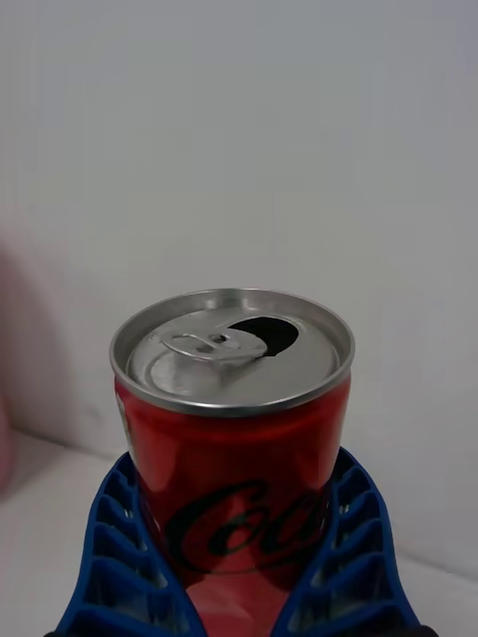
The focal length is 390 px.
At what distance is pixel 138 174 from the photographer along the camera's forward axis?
10.35 inches

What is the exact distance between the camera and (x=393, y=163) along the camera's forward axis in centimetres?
22.0

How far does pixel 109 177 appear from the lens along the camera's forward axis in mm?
269

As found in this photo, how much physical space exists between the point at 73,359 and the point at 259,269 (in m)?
0.194

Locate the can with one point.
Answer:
(235,439)

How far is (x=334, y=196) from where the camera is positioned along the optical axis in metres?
0.235

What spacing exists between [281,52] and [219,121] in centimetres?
5.0

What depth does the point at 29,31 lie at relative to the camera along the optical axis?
243mm

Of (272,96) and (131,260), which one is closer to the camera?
(272,96)

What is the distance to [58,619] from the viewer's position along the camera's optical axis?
25.8cm

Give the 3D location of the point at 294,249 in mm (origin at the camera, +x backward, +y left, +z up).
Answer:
(-255, -39, 47)

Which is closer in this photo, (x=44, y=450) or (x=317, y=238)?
(x=317, y=238)

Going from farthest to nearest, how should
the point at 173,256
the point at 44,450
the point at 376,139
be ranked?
the point at 44,450 → the point at 173,256 → the point at 376,139

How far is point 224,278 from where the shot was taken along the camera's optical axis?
276 mm

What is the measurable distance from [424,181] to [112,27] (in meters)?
0.204

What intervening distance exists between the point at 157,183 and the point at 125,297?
92 mm

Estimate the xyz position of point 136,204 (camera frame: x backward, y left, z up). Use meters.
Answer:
(-0.272, 0.068, 0.082)

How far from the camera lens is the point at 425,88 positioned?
0.202 metres
